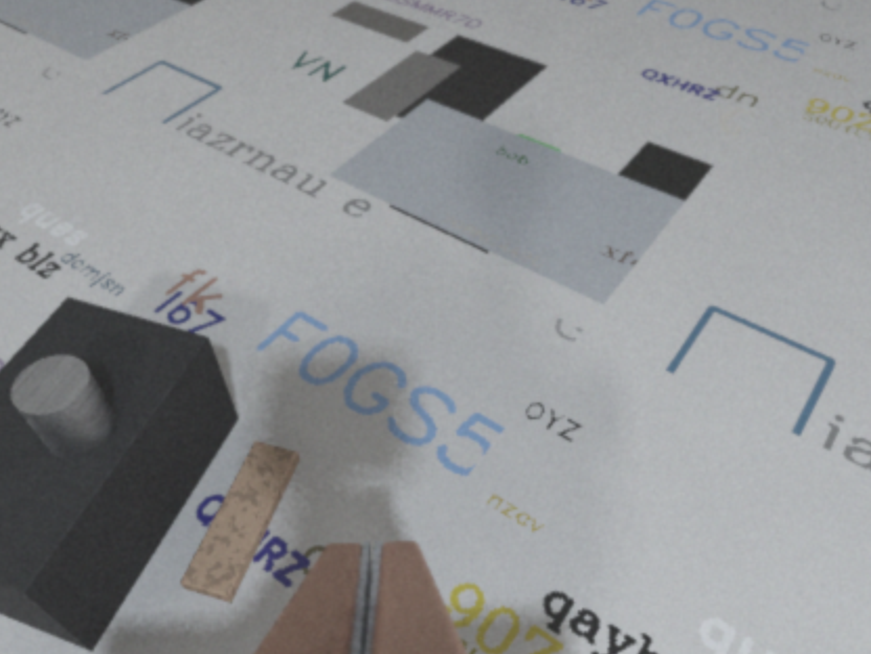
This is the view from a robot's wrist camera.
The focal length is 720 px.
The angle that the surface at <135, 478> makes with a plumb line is 0 deg.
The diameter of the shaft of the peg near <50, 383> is 2.0 cm.
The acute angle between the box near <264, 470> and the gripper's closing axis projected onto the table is 72 deg.
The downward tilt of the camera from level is 48 deg.
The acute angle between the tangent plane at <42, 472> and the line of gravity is 90 deg.
